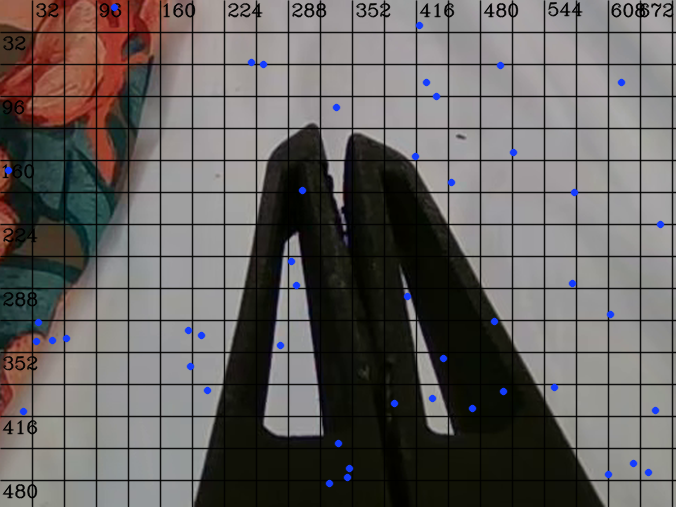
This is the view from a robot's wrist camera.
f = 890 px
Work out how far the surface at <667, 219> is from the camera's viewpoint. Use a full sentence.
The range from the camera to the surface at <667, 219> is 322 mm.

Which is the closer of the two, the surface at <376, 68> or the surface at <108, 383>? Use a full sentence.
In the depth comparison of the surface at <376, 68> and the surface at <108, 383>, the closer one is the surface at <108, 383>.

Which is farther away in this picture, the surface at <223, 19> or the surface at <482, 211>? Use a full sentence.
Depth comparison of the surface at <223, 19> and the surface at <482, 211>: the farther is the surface at <223, 19>.

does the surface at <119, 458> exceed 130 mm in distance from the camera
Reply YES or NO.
YES.

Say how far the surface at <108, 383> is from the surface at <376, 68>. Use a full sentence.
The distance from the surface at <108, 383> to the surface at <376, 68> is 166 mm.

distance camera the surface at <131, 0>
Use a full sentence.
The surface at <131, 0> appears at a camera distance of 339 mm.

